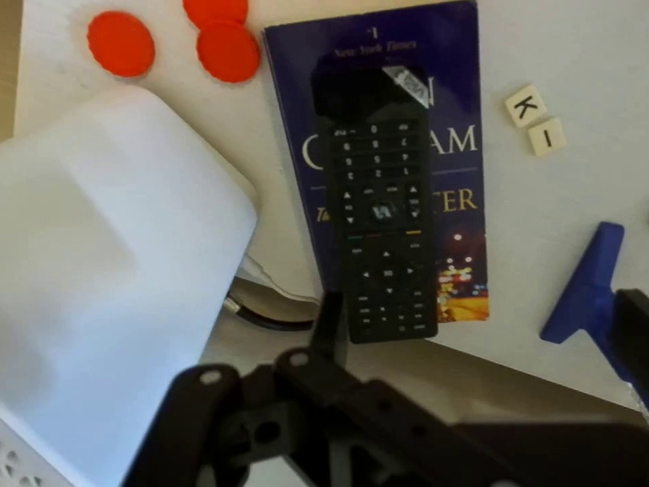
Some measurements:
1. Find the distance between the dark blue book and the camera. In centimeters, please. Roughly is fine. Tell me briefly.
It's 24 centimetres away.
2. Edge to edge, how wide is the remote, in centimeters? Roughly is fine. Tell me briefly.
The remote: about 5 centimetres.
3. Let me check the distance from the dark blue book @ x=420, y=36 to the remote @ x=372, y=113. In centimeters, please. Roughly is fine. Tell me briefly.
Around 5 centimetres.
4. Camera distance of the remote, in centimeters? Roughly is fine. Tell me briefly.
The depth is 23 centimetres.
